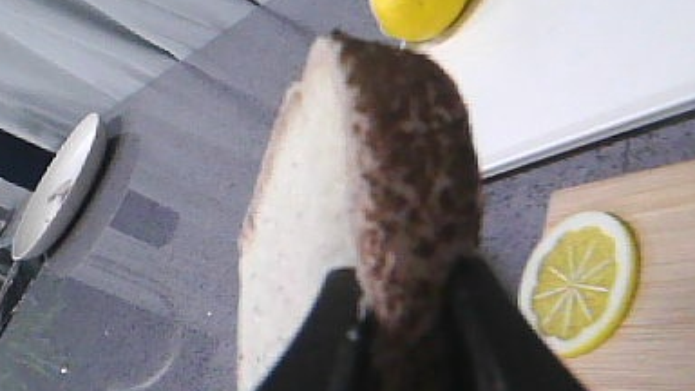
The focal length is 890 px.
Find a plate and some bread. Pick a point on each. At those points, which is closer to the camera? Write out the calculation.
Plate: at (53, 205), depth ≈ 123.3 cm
Bread: at (366, 183), depth ≈ 11.2 cm
Depths: 11.2 < 123.3
Closer: bread
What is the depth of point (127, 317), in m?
0.794
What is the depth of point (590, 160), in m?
0.405
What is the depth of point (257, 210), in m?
0.174
